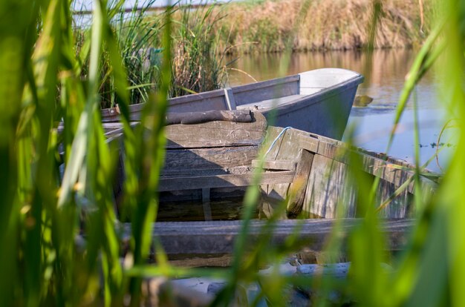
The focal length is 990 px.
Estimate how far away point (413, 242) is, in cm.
333.8
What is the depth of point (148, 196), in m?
3.486
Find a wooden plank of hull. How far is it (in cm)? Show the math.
Location: (279, 234)
Edges: (123, 234), (411, 228)
Apparent size = sqrt((411 - 123)^2 + (234 - 228)^2) = 288 px
True size ≈ 127.4 cm
Distance = focal length * true size / apparent size = 990 * 127.4 / 288 = 437.9 cm
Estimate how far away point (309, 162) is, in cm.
650.2
